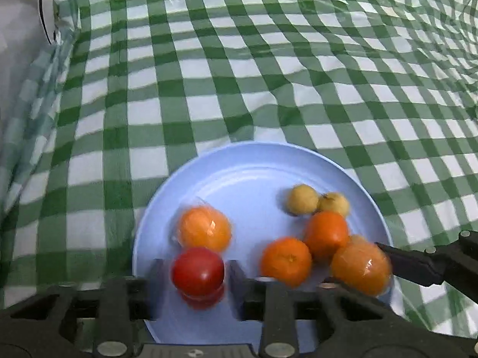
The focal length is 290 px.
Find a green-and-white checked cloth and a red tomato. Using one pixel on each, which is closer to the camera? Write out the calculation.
Green-and-white checked cloth: at (282, 68), depth ≈ 30.6 cm
Red tomato: at (197, 270), depth ≈ 13.6 cm
Comparison: 13.6 < 30.6
Answer: red tomato
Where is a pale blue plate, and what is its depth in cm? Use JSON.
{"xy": [243, 174], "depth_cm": 23.0}
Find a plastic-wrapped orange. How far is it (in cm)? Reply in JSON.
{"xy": [203, 228], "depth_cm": 18.4}
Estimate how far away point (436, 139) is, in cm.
25.6
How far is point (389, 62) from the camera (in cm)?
31.5
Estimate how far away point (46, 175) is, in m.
0.238
